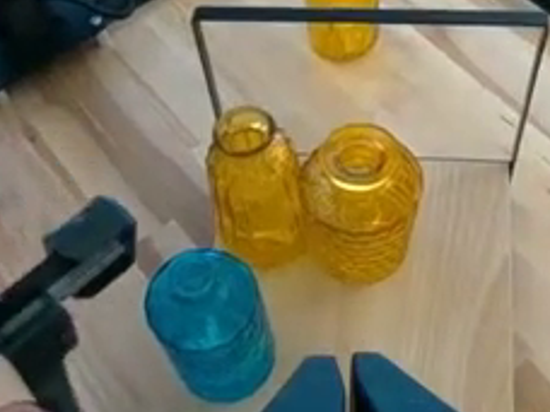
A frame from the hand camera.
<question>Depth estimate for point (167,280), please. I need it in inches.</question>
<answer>Roughly 16.2 in.</answer>
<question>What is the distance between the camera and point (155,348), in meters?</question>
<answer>Roughly 0.547 m.</answer>
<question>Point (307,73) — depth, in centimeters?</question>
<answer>Roughly 67.3 cm.</answer>
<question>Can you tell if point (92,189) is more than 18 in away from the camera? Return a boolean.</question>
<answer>True</answer>
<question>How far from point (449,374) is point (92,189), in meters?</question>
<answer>Roughly 0.322 m.</answer>
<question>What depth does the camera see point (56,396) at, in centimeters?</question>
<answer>Roughly 29.7 cm.</answer>
